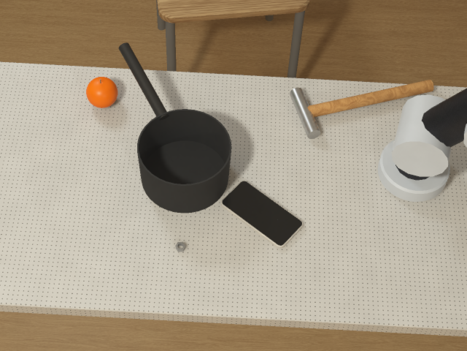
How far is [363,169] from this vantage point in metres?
1.726

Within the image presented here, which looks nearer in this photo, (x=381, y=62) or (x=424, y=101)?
(x=424, y=101)

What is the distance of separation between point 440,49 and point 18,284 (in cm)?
200.8

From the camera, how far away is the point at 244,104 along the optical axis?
5.923ft

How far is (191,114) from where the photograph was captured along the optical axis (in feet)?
5.510

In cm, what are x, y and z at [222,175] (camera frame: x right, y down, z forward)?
(-1.9, -0.1, 161.8)

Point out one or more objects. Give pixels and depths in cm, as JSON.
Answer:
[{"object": "pot", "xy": [179, 152], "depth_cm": 172.9}, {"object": "hammer", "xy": [350, 103], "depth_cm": 178.6}]

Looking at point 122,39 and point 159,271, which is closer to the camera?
point 159,271

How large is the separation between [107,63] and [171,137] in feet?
4.548

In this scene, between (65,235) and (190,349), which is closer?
(65,235)

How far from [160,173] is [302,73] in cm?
144.1

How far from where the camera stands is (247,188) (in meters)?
1.683

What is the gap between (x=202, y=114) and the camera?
5.483ft

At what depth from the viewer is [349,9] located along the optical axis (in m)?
3.227

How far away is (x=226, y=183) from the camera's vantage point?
1676 millimetres

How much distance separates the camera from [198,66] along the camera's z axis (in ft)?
10.015

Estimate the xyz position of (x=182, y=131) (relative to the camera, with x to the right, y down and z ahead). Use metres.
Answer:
(-0.098, -0.084, 1.721)

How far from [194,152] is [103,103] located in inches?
8.01
